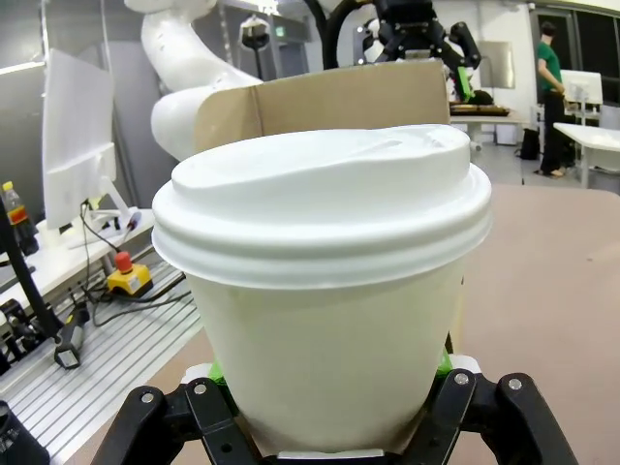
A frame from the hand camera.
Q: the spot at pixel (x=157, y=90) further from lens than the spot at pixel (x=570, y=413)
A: Yes
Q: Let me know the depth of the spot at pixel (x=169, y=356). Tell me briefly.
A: About 55.1cm from the camera.
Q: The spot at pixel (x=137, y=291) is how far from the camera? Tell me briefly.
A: The depth is 72.5cm.
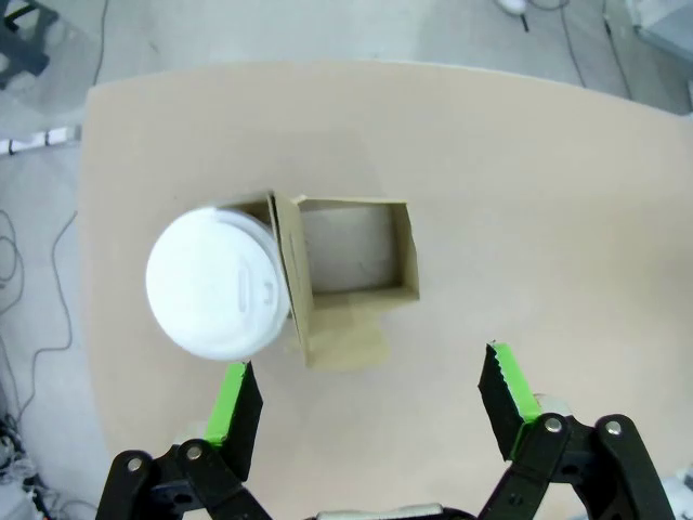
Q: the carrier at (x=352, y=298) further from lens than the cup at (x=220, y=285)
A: Yes
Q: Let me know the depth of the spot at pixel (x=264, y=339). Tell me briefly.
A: About 23.0cm from the camera.
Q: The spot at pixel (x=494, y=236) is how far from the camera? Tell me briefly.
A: The depth is 40.9cm.
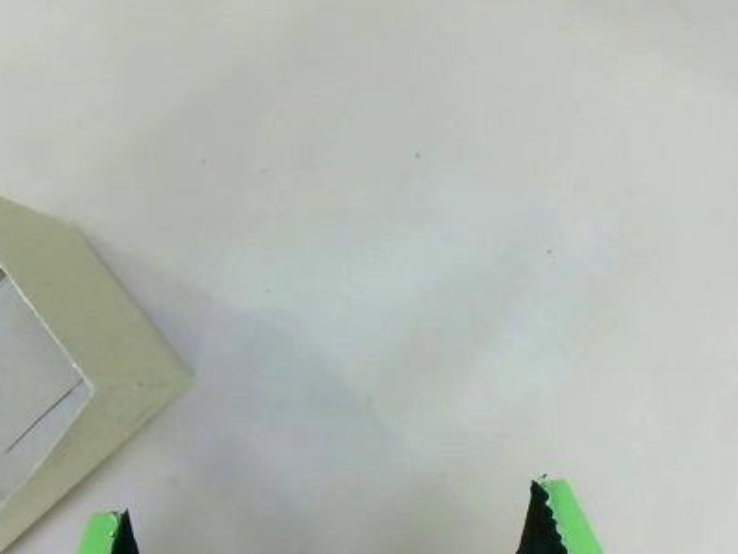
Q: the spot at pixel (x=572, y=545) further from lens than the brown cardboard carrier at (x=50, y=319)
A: No
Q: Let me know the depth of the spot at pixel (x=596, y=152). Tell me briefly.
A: About 24.7cm from the camera.
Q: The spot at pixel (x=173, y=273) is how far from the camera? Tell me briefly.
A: The depth is 24.7cm.
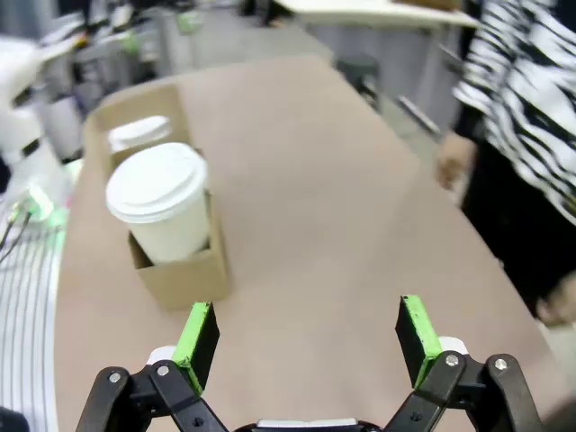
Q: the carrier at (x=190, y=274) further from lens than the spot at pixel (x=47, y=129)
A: No
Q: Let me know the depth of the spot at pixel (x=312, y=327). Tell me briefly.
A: About 35.0cm from the camera.
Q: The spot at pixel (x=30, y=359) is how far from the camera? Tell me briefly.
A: The depth is 44.7cm.
